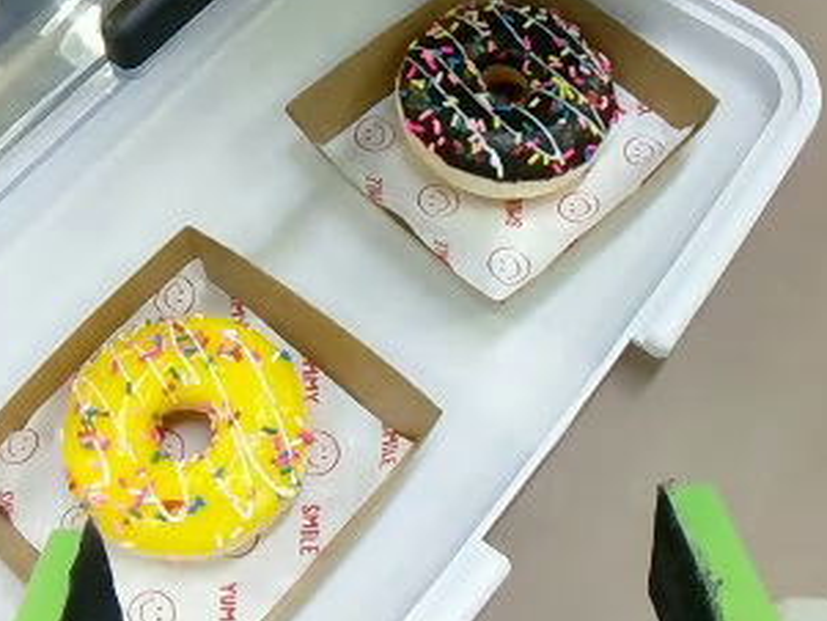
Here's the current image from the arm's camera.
1. With the smooth plastic tray at (160,147) as the goal, is the required motion of the cardboard box at (309,331) to the left or to the right in the image?
left
2. Moving the yellow donut horizontally to reach the cardboard box at (309,331): right or left?
right
3. Is the yellow donut more than 20 centimeters wide from edge to edge? Answer yes or no.
no
4. Does the cardboard box at (309,331) need to move down or up in the image so that it reaches the yellow donut?
down
5. can you tell me if the yellow donut is down or up from the smooth plastic tray at (160,147) in the picture?
down
